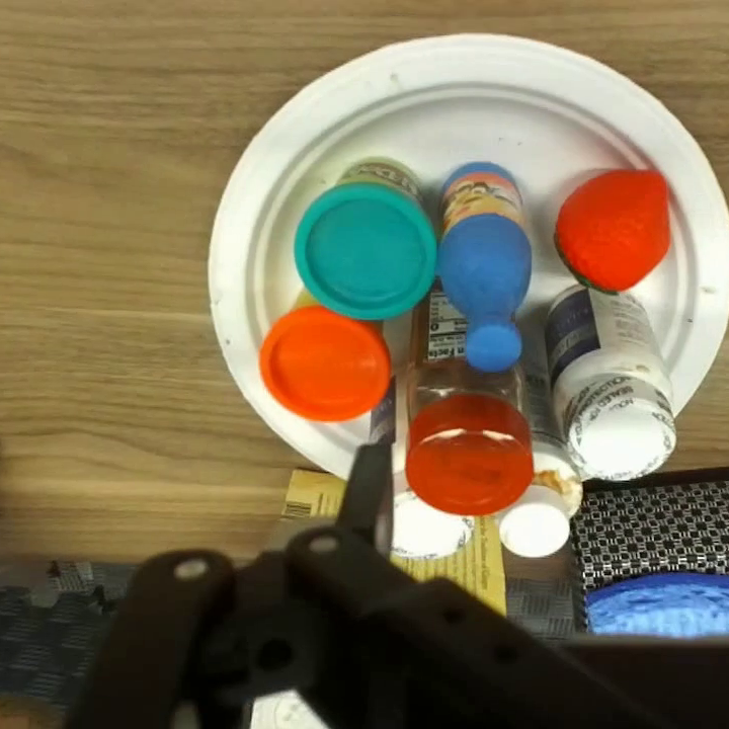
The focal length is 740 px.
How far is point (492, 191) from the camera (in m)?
0.27
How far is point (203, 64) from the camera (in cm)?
27.8
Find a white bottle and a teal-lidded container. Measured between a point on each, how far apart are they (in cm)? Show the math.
White bottle: at (610, 378), depth ≈ 26.9 cm
Teal-lidded container: at (367, 236), depth ≈ 26.1 cm
Gap across the image ≈ 10.0 cm
Depth gap = 26.9 - 26.1 = 0.8 cm
Total distance = √(gap across the image² + depth gap²) = √(10.0² + 0.8²) = 10.0 cm
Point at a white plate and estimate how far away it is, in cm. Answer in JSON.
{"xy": [443, 102], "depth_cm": 28.1}
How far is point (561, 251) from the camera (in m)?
0.28
